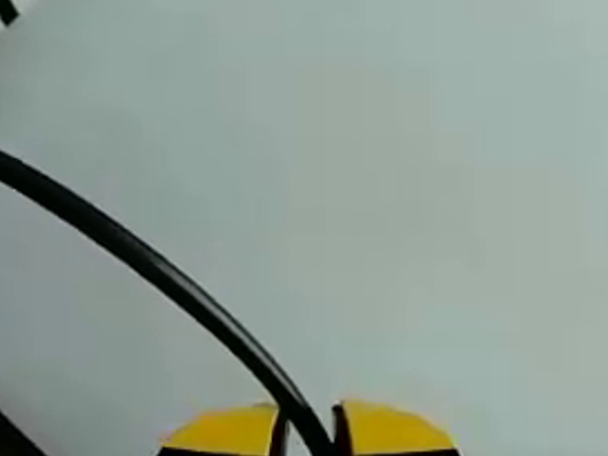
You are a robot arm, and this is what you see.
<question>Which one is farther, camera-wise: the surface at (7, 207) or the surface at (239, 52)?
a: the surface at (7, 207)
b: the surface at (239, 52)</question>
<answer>b</answer>
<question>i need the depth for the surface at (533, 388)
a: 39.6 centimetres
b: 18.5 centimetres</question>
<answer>b</answer>
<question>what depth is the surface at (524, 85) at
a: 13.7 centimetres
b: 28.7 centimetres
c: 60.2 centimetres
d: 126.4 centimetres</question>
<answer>b</answer>
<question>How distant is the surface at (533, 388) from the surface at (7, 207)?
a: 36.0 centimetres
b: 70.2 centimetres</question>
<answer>a</answer>
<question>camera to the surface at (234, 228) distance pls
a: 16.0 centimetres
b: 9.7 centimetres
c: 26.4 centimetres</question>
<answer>c</answer>
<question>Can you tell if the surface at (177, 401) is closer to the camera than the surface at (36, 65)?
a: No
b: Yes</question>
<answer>b</answer>
